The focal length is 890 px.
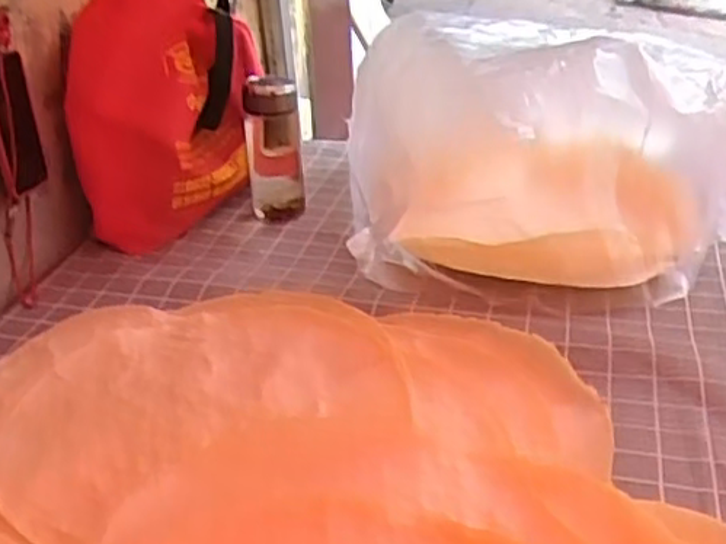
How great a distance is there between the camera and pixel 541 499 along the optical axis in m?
0.652

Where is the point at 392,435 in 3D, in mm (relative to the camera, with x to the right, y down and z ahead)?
(23, 132, 719)

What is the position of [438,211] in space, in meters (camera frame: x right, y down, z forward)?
(0.078, -0.062, 0.917)

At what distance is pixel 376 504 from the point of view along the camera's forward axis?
0.635 m

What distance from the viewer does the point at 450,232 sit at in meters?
0.920

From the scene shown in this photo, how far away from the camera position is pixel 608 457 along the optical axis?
2.345 feet

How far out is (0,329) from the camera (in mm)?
939

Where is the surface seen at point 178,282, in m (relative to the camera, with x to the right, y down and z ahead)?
(-0.211, 0.012, 1.003)

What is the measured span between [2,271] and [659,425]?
0.704m

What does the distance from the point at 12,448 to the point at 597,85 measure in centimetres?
65.4

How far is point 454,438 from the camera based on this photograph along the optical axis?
0.726 m

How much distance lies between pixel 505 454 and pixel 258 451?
195mm

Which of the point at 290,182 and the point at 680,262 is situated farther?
the point at 290,182

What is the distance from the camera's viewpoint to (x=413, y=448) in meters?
0.706

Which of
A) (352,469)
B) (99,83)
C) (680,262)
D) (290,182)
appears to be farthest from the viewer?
(290,182)

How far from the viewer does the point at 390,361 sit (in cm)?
80.4

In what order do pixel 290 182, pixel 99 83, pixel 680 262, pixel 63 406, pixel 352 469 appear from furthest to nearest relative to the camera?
pixel 290 182, pixel 99 83, pixel 680 262, pixel 63 406, pixel 352 469

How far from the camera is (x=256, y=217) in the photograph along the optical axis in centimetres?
114.9

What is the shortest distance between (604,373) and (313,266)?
369 mm

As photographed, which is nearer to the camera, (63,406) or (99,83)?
(63,406)

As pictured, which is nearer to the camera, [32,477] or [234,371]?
[32,477]

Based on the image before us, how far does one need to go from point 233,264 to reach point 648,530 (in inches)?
22.72

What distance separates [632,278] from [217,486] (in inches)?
19.50
